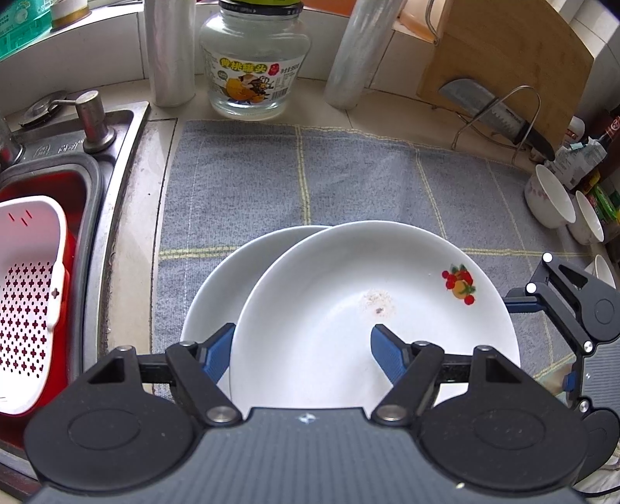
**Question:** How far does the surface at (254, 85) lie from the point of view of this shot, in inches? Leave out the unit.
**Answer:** 9.5

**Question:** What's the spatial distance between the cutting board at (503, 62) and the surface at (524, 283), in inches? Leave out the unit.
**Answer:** 11.7

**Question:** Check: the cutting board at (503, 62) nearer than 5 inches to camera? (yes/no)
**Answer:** no

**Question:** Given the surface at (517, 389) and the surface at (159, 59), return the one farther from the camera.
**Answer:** surface at (159, 59)

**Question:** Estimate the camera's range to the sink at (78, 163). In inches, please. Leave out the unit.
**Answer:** 8.8

